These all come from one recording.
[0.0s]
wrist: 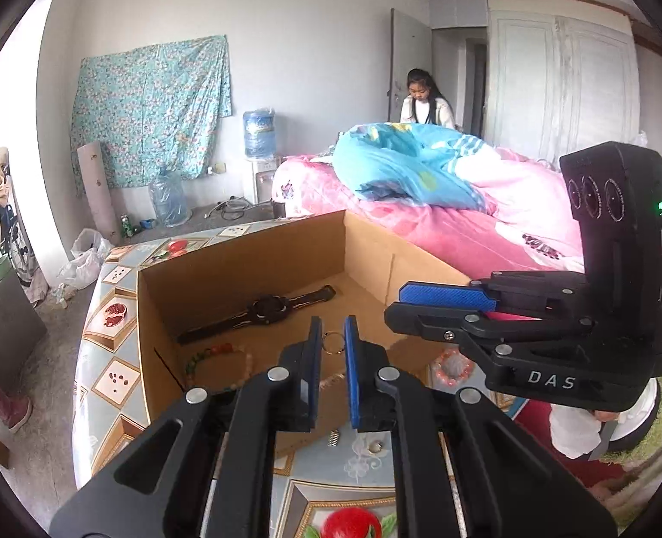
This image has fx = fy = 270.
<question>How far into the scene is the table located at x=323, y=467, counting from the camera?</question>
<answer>About 19 cm.</answer>
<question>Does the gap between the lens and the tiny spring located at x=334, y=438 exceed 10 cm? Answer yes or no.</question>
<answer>Yes.</answer>
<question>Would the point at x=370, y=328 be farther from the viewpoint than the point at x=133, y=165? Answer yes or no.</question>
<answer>No.</answer>
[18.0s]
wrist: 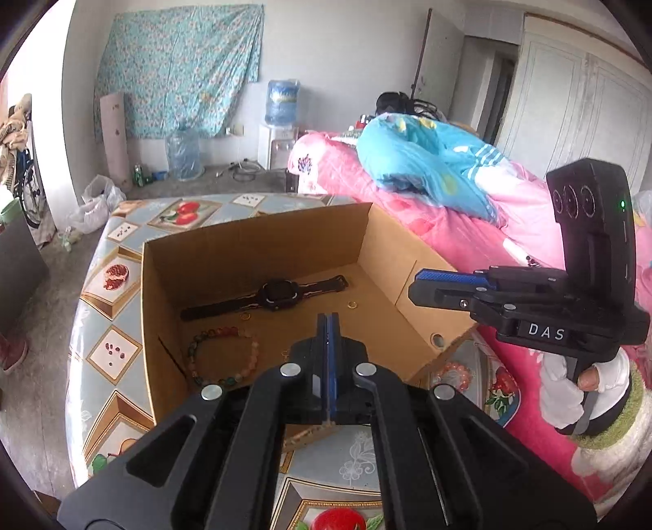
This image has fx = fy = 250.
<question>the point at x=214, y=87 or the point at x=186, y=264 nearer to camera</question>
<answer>The point at x=186, y=264.</answer>
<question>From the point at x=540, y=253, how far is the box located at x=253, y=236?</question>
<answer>About 61 cm.</answer>
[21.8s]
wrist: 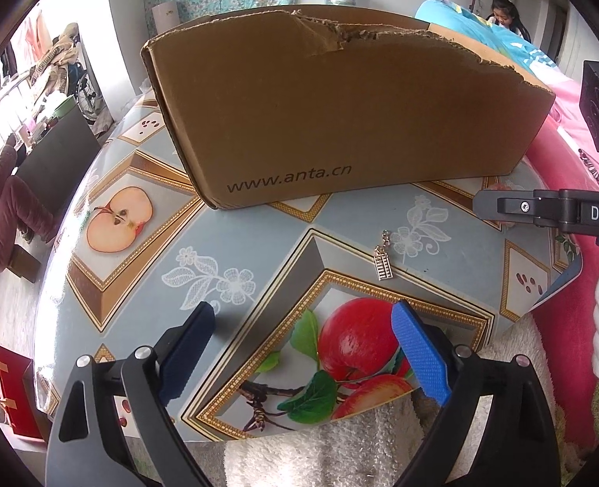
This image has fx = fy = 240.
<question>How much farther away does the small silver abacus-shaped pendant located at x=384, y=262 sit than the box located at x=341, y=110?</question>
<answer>About 3 cm.</answer>
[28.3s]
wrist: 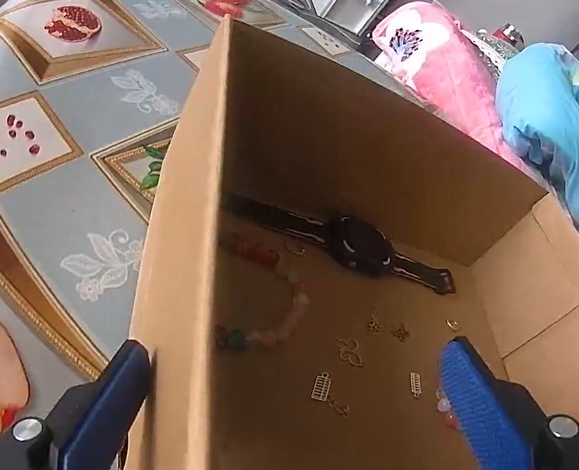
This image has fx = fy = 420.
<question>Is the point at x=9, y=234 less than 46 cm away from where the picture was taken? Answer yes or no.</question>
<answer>Yes.</answer>
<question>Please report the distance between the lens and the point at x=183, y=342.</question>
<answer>About 10 cm.</answer>
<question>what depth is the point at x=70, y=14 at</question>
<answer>About 30 cm.</answer>
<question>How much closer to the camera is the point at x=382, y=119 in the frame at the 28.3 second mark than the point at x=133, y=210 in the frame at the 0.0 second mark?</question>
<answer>138 cm.</answer>
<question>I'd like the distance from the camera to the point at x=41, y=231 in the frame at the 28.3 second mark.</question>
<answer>About 20 cm.</answer>
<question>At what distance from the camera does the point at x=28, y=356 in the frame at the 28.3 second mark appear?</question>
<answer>About 16 cm.</answer>
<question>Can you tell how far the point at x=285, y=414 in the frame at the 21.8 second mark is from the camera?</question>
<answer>About 9 cm.</answer>
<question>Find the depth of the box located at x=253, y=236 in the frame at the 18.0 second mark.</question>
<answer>About 28 cm.</answer>
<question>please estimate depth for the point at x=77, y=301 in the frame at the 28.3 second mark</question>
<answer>About 19 cm.</answer>
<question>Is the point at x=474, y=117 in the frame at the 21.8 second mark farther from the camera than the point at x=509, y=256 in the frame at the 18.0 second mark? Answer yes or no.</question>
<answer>No.</answer>
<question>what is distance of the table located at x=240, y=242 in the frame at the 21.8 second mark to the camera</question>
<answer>About 14 cm.</answer>
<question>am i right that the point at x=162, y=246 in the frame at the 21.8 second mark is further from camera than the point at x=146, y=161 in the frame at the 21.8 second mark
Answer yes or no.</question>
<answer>No.</answer>
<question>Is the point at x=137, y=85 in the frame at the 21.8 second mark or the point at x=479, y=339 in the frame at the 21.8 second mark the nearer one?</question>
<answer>The point at x=479, y=339 in the frame at the 21.8 second mark.</answer>
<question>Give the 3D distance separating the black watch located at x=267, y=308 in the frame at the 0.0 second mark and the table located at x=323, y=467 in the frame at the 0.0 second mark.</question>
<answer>About 21 cm.</answer>
